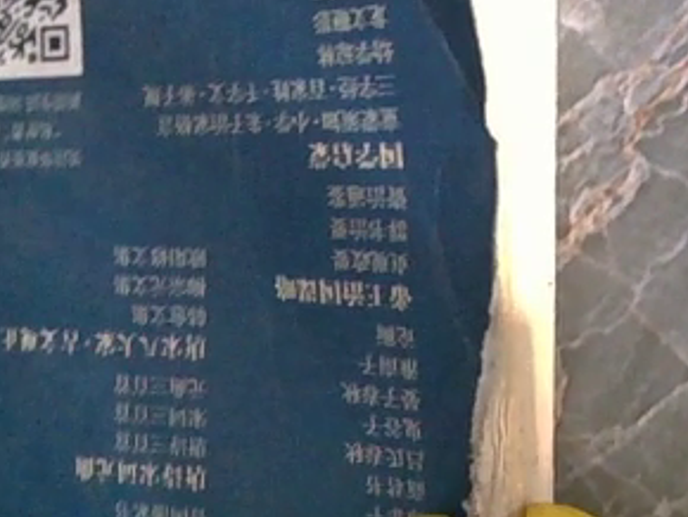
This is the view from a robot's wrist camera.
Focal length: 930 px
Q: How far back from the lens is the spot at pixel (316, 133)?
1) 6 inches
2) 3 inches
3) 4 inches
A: 3
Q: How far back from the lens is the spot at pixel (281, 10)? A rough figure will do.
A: 4 inches
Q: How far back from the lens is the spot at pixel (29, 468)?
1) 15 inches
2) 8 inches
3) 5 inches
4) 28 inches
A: 3
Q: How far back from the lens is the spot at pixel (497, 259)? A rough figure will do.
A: 4 inches
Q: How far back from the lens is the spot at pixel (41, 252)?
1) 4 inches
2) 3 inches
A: 1
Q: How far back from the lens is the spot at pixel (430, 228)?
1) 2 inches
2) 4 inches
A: 2
